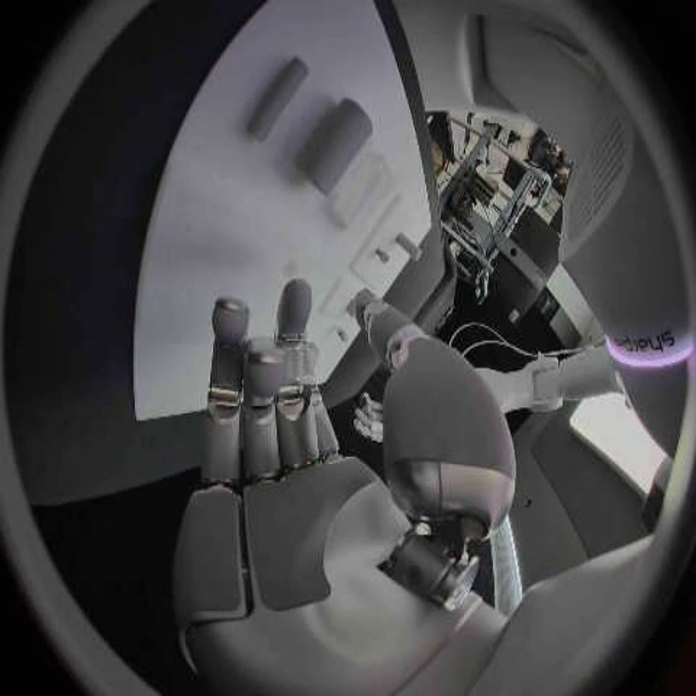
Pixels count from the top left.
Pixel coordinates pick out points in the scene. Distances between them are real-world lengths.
pixel x=202, y=180–pixel x=369, y=284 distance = 27.5 centimeters
pixel x=202, y=180 range from camera = 9.1 centimeters
camera-nearest of pixel x=441, y=161 and pixel x=369, y=164 = pixel x=369, y=164
pixel x=228, y=154 range from camera = 9.3 centimeters
3D distance between pixel x=438, y=258 and pixel x=228, y=154 = 57.2 centimeters
pixel x=438, y=258 distance to camera = 52.1 centimeters
depth at pixel x=340, y=390 = 64.2 centimeters
